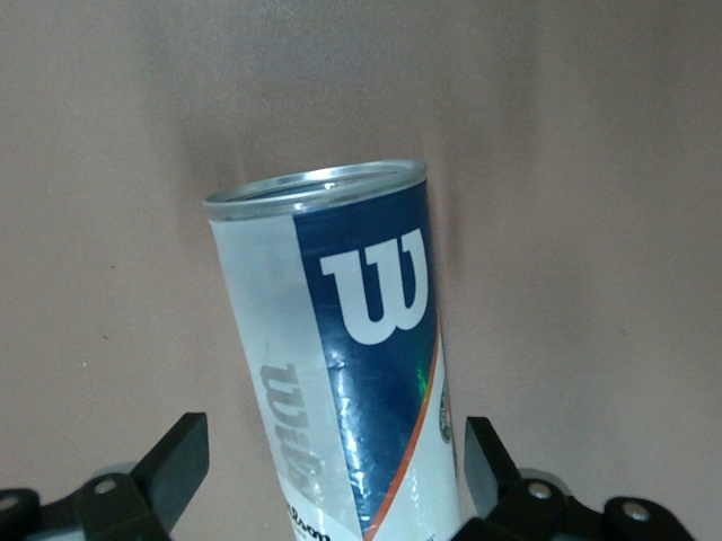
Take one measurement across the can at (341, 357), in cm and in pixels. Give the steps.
True span: about 6.4 cm
Edge pixels: (250, 366), (441, 348)
Span in pixels = sqrt((441 - 250)^2 + (366 - 348)^2) = 192 px
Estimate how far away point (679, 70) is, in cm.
17.5
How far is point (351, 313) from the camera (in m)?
0.126
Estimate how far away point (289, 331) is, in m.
0.129
